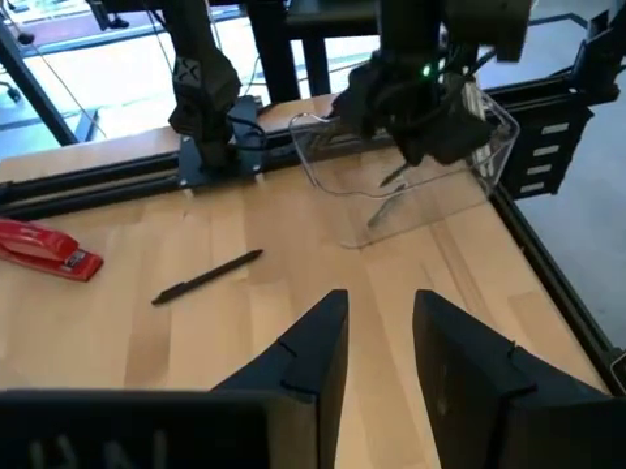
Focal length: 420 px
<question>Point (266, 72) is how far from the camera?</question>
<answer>It's about 96.5 cm away.</answer>
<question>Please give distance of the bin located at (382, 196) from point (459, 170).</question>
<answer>Straight line: 11.6 cm.</answer>
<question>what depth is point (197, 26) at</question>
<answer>Looks like 50.9 cm.</answer>
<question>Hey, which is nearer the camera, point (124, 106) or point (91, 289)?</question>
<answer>Point (91, 289) is in front.</answer>
